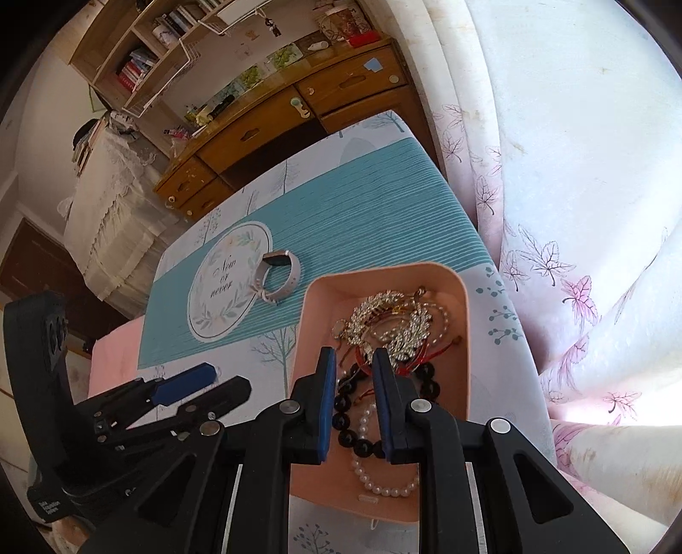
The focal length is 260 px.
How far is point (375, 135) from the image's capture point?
14.10 inches

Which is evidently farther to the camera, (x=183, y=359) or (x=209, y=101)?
(x=209, y=101)

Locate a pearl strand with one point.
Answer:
[384,486]

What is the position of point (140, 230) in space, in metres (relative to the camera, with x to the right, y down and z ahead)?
(-1.101, -0.325, 0.995)

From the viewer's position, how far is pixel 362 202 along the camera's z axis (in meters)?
0.302

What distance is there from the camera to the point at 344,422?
186mm

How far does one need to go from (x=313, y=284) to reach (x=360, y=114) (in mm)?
818

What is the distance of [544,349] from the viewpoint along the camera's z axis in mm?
409

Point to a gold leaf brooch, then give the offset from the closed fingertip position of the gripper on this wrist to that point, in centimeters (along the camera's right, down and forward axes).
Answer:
[384,315], offset (2.5, -1.8, 8.0)

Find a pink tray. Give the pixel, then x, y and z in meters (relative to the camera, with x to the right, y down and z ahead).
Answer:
(384, 271), at (0.024, -0.016, 0.196)

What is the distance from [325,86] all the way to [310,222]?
664 mm

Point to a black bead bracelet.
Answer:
[346, 437]

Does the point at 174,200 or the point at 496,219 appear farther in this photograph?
the point at 174,200

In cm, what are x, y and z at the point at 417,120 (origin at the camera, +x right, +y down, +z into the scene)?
(23.5, -62.0, 76.8)

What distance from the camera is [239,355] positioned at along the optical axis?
0.941 ft

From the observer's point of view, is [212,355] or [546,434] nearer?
[546,434]

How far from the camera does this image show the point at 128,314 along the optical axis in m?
1.766

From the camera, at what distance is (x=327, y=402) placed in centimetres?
8.2

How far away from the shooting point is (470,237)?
0.222 meters

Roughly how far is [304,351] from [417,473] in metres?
0.130

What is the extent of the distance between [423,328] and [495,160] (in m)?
0.398

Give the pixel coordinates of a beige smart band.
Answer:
[277, 273]
